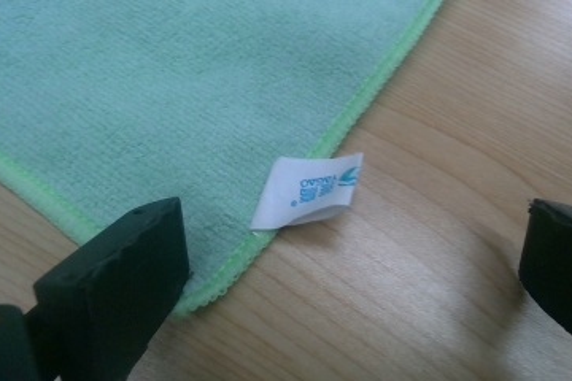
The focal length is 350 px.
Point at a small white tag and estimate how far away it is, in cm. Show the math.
Pixel: (307, 194)
Endpoints: (263, 194), (353, 190)
Span in the image = √((353 − 263)² + (194 − 190)²) = 90 px
Real span ≈ 2.8 cm
Distance = focal length × real span ÷ span in the image = 350 × 2.8 ÷ 90 = 10.9 cm
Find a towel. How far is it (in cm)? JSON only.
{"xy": [154, 96], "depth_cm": 12.1}
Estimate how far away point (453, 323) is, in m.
0.09
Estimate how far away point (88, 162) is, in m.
0.11
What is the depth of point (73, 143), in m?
0.11
